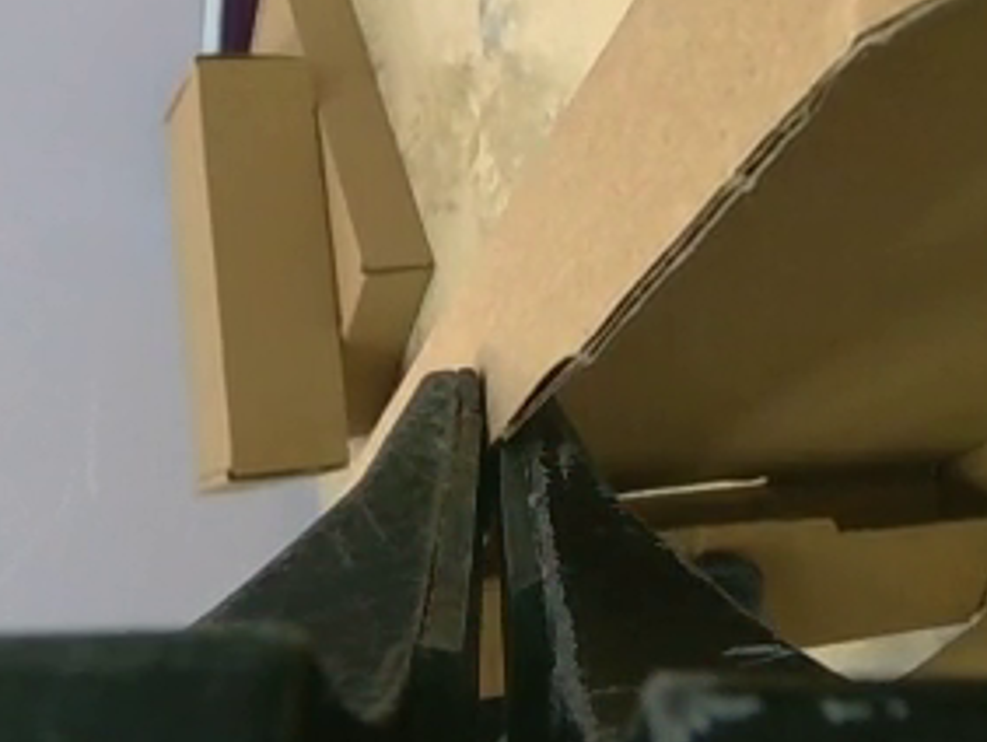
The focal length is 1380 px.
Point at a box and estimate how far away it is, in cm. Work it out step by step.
Position in the image: (243, 120)
Endpoints: (234, 59), (273, 474)
Span in pixels = sqrt((273 - 234)**2 + (474 - 59)**2) = 417 px
True span ~ 17.7 cm
Distance from the camera = focal length * true span / span in pixels = 1380 * 17.7 / 417 = 58.6 cm
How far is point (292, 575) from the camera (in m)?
0.091
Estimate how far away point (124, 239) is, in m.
0.814
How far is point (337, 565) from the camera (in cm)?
9.3
